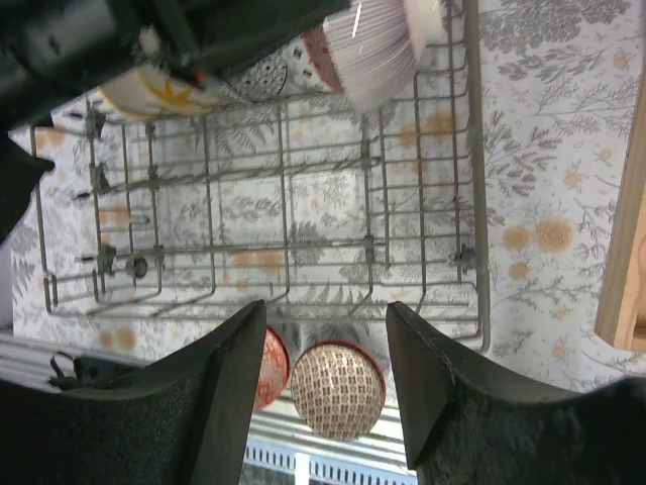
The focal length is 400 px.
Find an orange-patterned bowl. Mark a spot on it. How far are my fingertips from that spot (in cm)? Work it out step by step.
Where the fingertips would meet: at (327, 300), depth ~ 14.9 cm
Orange-patterned bowl: at (275, 368), depth ~ 51.1 cm
Ahead = object depth - fingertip depth = 51.1 - 14.9 = 36.2 cm
Right of the fingertips ~ -6.9 cm
Down from the fingertips ~ 13.2 cm
Straight-line distance = sqrt(ahead**2 + right**2 + down**2) = sqrt(36.2**2 + (-6.9)**2 + 13.2**2) = 39.1 cm
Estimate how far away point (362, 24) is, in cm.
21.7
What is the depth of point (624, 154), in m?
0.438
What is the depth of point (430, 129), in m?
0.488
